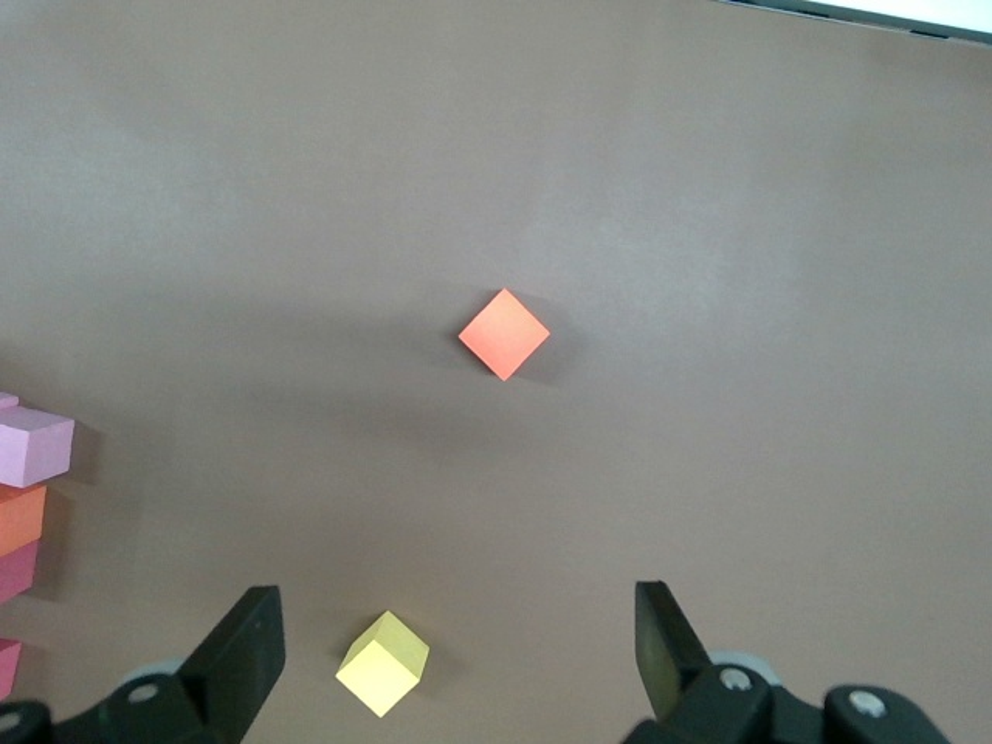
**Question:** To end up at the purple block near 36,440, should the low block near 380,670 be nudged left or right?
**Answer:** Left.

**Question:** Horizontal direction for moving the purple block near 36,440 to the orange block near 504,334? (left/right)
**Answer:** Right.

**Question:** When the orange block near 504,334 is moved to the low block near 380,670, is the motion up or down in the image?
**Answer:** Down.

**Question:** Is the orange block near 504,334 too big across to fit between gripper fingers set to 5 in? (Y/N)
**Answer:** N.

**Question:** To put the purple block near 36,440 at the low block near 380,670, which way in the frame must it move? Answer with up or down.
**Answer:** Down.

